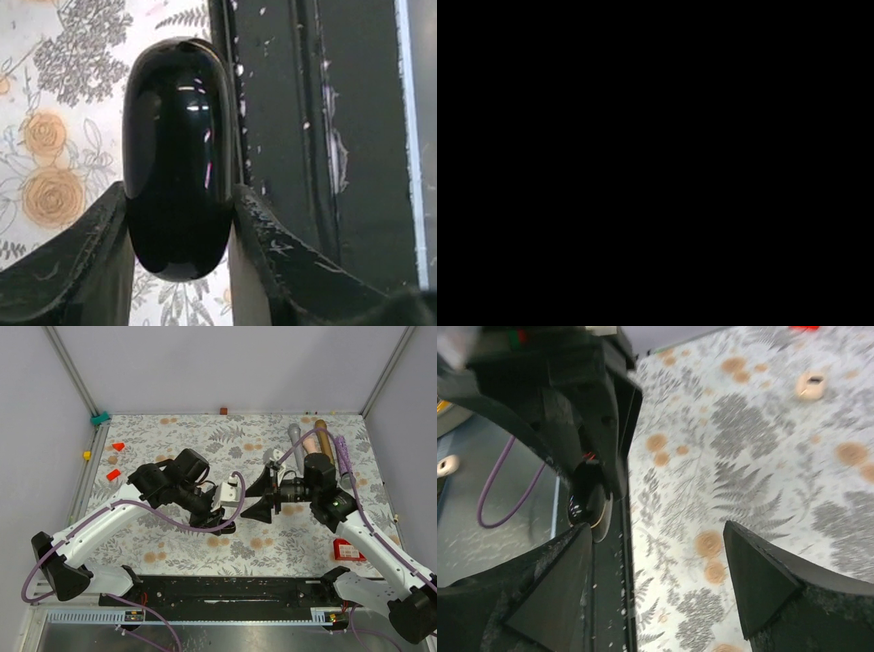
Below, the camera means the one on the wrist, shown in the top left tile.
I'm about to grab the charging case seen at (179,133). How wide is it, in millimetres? 22 mm
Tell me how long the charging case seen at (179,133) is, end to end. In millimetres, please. 53 mm
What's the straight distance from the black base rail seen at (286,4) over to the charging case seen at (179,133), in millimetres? 293 mm
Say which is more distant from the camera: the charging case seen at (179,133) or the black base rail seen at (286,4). the black base rail
